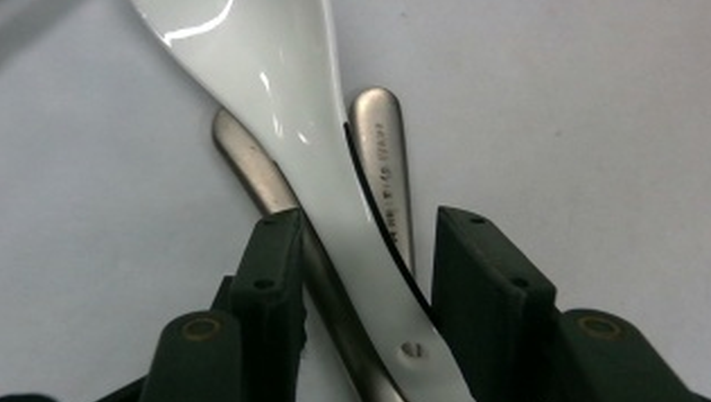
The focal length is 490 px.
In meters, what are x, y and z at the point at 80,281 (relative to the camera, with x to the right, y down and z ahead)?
(-0.065, 0.019, 0.112)

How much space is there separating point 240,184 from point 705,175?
0.126 meters

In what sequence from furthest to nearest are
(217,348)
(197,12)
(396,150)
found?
1. (396,150)
2. (197,12)
3. (217,348)

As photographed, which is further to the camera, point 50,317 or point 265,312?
point 50,317

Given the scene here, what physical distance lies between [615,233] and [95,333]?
135mm

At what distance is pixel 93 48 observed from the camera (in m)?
0.112

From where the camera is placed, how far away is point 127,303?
0.113m

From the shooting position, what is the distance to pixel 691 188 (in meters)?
0.139

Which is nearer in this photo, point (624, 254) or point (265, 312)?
point (265, 312)

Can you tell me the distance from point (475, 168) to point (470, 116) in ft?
0.044

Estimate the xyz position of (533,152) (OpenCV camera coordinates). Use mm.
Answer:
(47, -13, 131)

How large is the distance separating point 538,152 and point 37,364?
0.135 m

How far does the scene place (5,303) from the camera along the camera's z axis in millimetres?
109

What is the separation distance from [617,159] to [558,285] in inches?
1.48

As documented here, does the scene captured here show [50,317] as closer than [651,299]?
Yes

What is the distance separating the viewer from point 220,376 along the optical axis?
0.182 ft

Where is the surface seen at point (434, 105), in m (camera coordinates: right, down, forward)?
(0.020, -0.024, 0.126)

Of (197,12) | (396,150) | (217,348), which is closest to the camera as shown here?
(217,348)

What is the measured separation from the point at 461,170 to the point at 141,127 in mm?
80

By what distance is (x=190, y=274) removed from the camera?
11.6cm

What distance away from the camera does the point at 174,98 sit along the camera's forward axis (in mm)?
115

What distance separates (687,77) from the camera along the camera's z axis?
0.139 m

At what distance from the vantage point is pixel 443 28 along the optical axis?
0.127 metres
